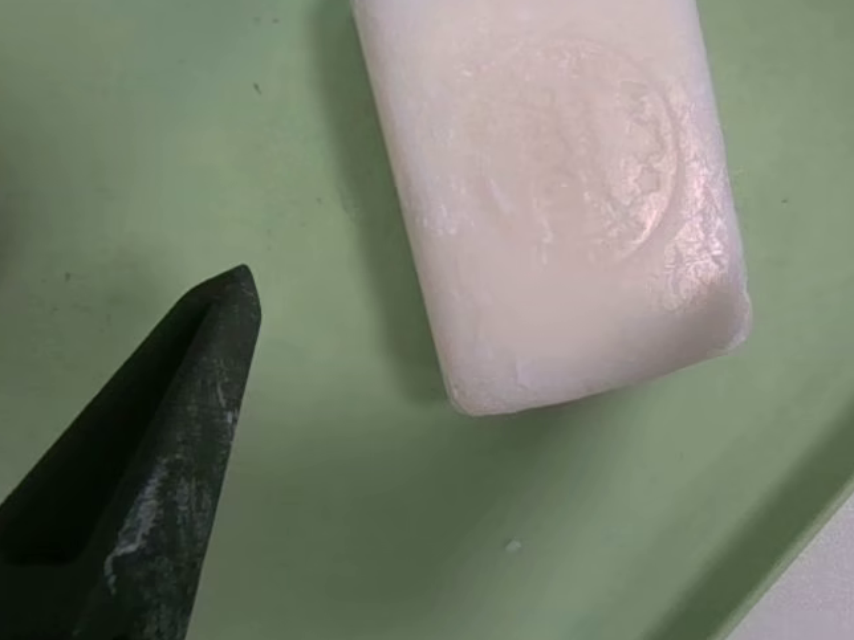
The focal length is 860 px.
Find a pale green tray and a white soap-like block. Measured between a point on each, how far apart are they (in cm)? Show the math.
Pale green tray: pixel (224, 114), depth ≈ 17.0 cm
White soap-like block: pixel (549, 154), depth ≈ 15.0 cm
Difference in the image plane ≈ 6.5 cm
Depth difference = 17.0 - 15.0 = 2.0 cm
Distance = sqrt(difference in the image plane^2 + depth difference^2) = sqrt(6.5^2 + 2.0^2) = 6.8 cm
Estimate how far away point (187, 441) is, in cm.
9.6
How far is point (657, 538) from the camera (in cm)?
18.7
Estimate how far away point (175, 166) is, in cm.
17.0
